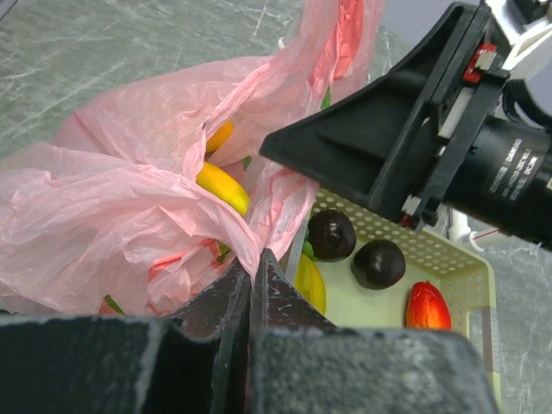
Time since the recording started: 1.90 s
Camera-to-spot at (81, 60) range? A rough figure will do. 17 inches
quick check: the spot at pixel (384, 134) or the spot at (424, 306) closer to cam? the spot at pixel (384, 134)
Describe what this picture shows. Black robot grippers are near a crumpled pink plastic bag with yellow items inside, beside a light green basket holding dark purple, yellow and red produce-like items on a grey marbled surface.
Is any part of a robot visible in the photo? Yes, a black robot gripper can be seen.
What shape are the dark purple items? Round
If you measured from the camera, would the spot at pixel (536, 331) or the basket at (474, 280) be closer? the basket at (474, 280)
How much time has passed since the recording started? 1.90 seconds have passed since the recording started.
